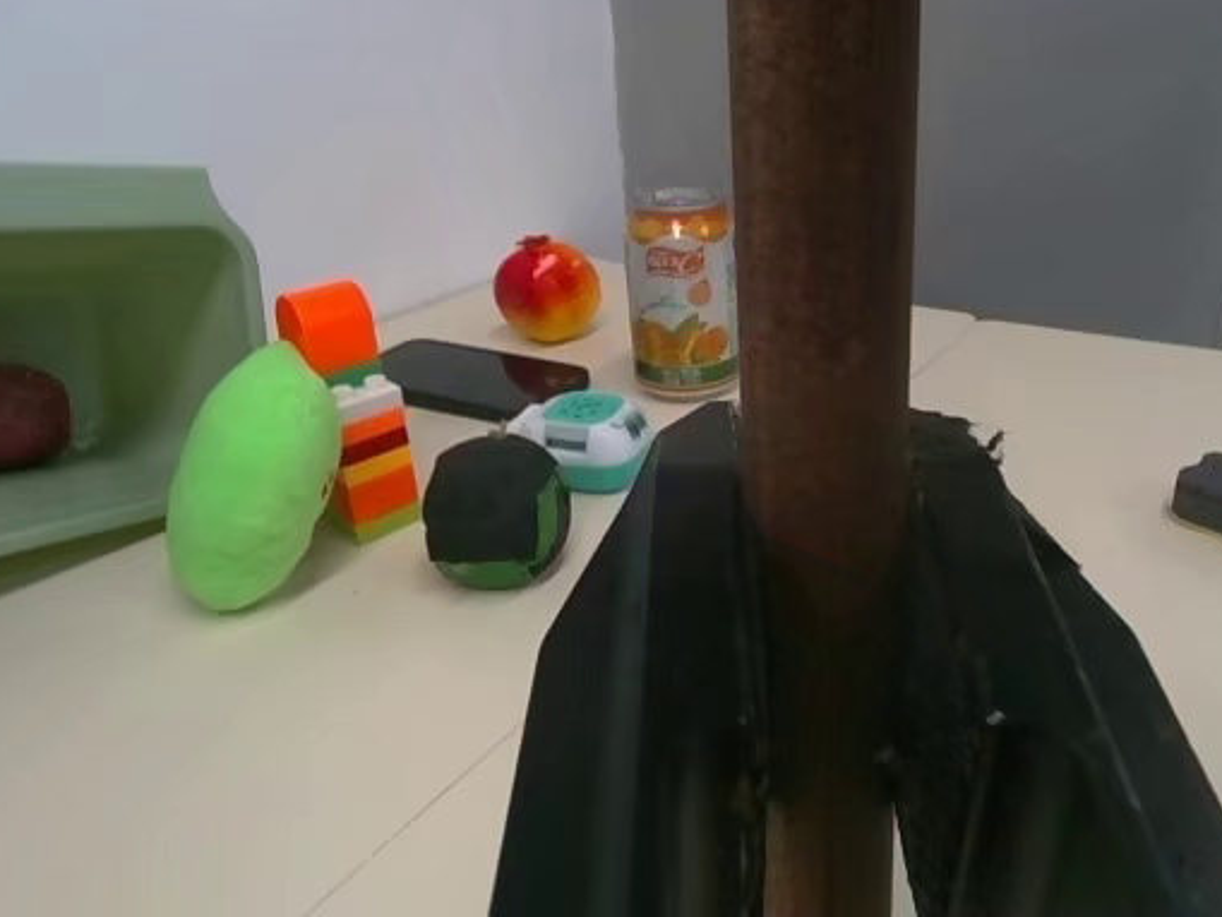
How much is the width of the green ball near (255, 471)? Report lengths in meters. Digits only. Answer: 0.057
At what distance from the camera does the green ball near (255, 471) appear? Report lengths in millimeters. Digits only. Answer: 355
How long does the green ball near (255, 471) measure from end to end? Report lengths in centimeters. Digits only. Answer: 10.2
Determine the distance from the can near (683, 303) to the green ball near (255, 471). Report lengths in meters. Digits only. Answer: 0.243
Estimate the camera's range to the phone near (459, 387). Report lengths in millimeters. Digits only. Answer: 557
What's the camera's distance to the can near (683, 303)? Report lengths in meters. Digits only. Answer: 0.529
